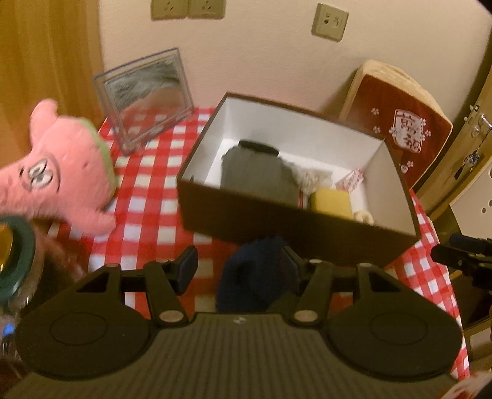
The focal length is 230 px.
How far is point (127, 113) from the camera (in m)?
0.39
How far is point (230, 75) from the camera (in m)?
0.52
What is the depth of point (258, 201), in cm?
25.1
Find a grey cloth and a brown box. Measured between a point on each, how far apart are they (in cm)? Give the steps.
Grey cloth: at (262, 175), depth ≈ 39.0 cm
Brown box: at (308, 139), depth ≈ 44.7 cm
Difference across the image ≈ 13.1 cm
Depth difference = 44.7 - 39.0 = 5.7 cm
Straight-line distance = sqrt(difference across the image^2 + depth difference^2) = sqrt(13.1^2 + 5.7^2) = 14.3 cm
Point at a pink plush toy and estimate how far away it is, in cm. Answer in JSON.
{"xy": [67, 179], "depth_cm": 23.5}
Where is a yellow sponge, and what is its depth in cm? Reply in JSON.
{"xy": [328, 201], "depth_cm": 36.8}
